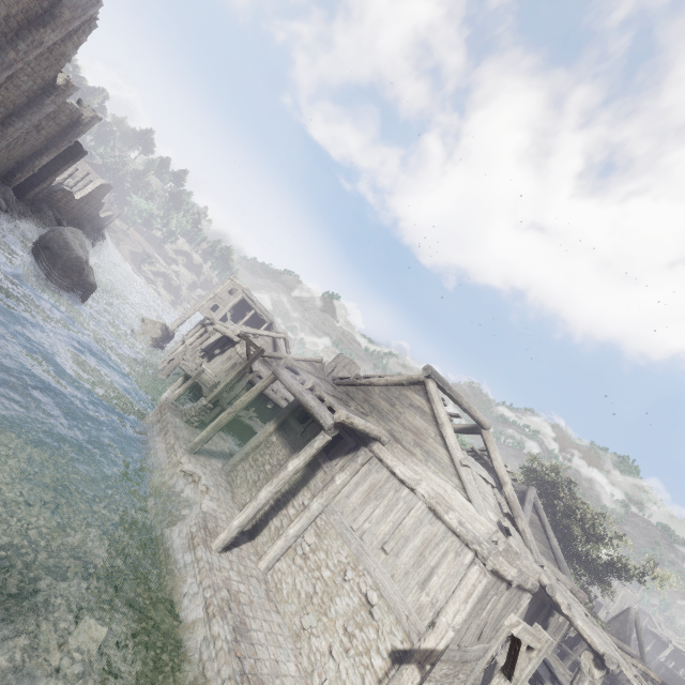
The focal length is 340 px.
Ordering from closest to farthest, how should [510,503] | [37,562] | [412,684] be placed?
[37,562], [412,684], [510,503]

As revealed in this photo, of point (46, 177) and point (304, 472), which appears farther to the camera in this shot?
point (46, 177)

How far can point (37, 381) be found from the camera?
40.8 feet

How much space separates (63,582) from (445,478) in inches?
370

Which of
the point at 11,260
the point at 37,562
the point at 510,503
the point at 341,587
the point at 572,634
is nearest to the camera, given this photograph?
the point at 37,562

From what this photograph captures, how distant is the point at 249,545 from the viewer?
38.0 ft

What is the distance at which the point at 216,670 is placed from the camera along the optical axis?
276 inches

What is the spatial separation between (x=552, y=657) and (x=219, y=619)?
60.6 feet

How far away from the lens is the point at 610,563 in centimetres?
2298

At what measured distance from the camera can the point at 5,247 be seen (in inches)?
834

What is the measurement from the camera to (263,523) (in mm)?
12266

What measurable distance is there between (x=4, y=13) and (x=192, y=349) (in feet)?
64.1

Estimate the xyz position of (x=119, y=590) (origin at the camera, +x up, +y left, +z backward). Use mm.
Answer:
(-5728, 5159, -7918)

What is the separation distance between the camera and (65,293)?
904 inches

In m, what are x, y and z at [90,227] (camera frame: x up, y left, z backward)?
(17.12, 37.51, -50.97)

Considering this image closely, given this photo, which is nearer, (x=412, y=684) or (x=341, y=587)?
(x=412, y=684)

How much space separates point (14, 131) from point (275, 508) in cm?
2973

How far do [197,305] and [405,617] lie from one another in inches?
1569

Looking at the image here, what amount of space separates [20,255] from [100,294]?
9.38 meters

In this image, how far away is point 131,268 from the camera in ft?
203

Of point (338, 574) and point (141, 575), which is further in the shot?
point (338, 574)

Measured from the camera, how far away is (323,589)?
9844 mm

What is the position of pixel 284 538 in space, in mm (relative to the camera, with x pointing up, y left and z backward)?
(-6366, 1891, -11102)
